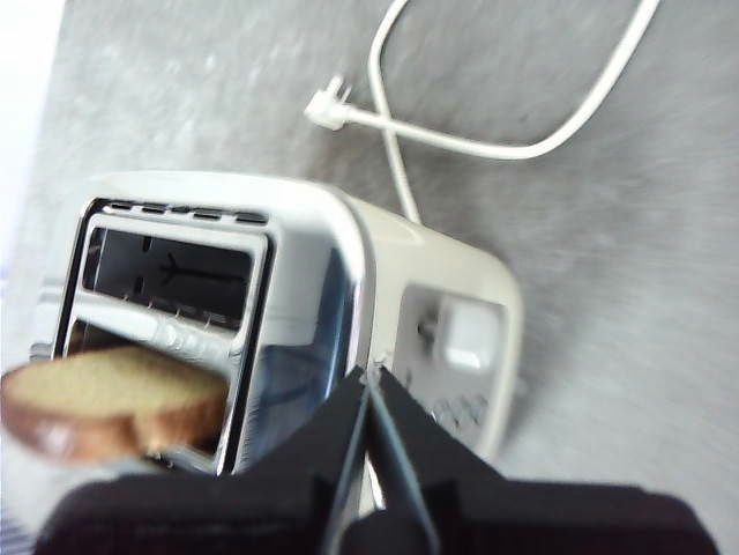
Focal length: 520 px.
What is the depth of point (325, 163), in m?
0.464
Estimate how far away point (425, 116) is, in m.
0.392
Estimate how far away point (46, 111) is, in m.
0.889
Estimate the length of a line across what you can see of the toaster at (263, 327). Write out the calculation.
Physical span ≈ 25.4 cm
Endpoints: (59, 300), (516, 362)
Span in the image = sqrt((516 - 59)^2 + (362 - 300)^2) = 461 px
